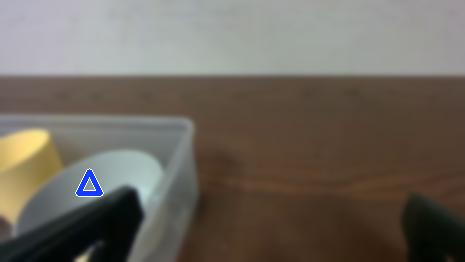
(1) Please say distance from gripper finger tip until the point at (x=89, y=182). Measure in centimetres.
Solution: 27.5 cm.
